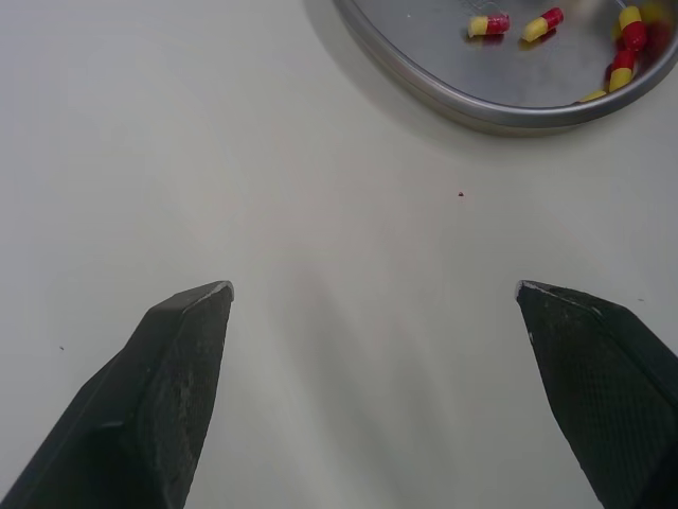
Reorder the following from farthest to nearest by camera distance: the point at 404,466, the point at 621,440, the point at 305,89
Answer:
the point at 305,89 > the point at 404,466 > the point at 621,440

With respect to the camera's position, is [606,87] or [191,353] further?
[606,87]

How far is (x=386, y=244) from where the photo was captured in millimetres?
170

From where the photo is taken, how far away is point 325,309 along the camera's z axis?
0.167m

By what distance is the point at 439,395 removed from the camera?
0.501 ft

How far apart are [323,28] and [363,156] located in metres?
0.070

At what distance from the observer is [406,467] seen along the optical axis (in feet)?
0.485

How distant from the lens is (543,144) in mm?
178

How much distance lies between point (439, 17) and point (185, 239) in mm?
154

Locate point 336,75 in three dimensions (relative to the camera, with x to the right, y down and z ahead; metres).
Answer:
(0.000, -0.082, 0.192)

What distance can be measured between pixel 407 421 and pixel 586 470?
8.3 cm

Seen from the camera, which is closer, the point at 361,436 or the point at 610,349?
the point at 610,349

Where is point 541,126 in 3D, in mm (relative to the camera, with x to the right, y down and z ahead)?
(80, -50, 163)

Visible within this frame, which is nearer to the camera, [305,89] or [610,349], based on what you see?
[610,349]

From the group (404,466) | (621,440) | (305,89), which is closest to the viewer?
(621,440)

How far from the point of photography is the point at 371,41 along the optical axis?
0.175 m

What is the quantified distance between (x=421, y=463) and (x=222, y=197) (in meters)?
0.130

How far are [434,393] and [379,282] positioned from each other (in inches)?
1.83

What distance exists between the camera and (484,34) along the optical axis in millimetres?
187

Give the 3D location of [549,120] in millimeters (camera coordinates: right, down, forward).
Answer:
(82, -52, 161)

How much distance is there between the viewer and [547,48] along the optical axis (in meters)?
0.185

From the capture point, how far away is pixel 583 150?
178mm
